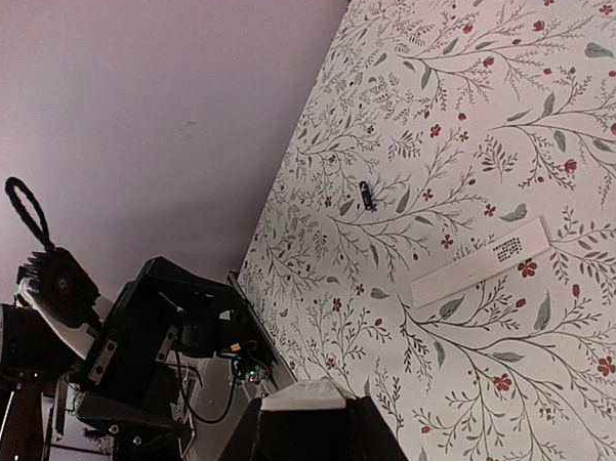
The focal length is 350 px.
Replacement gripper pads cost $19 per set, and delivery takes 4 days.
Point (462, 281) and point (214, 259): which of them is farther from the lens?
Point (214, 259).

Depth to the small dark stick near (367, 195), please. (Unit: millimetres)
Roughly 445 mm.

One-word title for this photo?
Workspace

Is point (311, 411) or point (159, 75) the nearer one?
Point (311, 411).

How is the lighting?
Dim and soft

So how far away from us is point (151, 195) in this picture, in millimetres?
Roughly 682 mm.

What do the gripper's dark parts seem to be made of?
They seem to be made of black plastic.

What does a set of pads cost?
A set of pads costs $19.

